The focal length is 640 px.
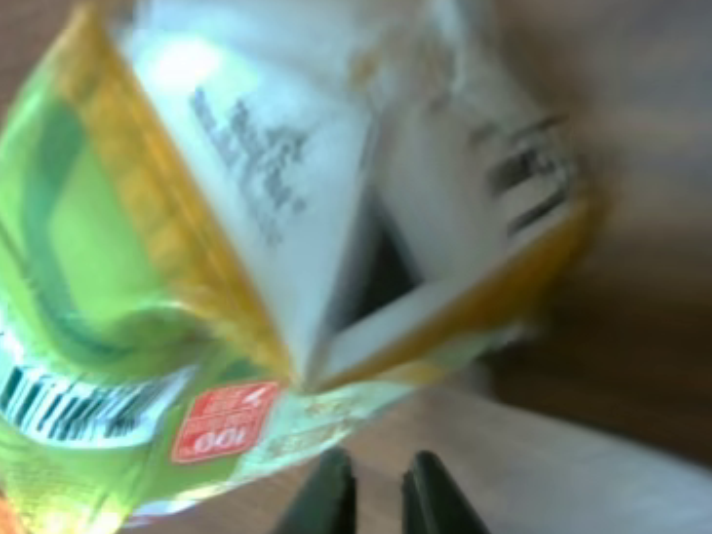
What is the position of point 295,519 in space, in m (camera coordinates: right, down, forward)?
(-0.007, 0.028, 0.071)

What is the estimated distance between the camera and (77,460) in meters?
0.088

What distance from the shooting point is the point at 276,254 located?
0.067 meters

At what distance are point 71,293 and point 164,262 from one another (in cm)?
1.3

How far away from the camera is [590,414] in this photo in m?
0.094

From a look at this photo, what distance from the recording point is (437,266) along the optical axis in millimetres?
72

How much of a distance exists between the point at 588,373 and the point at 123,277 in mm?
65

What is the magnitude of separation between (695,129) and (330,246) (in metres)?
0.046

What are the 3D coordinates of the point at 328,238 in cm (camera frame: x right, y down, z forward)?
(-0.3, -0.3, 6.7)

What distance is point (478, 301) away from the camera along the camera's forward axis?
0.076 meters

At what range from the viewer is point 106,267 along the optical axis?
0.069m

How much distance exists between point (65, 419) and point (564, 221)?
69 millimetres

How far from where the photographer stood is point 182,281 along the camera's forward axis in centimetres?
6.7

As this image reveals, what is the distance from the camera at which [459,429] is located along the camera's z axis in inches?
4.40

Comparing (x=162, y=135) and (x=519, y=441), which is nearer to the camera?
(x=162, y=135)

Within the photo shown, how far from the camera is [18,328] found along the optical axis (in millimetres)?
75

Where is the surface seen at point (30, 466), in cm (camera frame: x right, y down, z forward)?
(-4.6, 2.8, 9.0)

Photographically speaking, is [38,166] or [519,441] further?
[519,441]
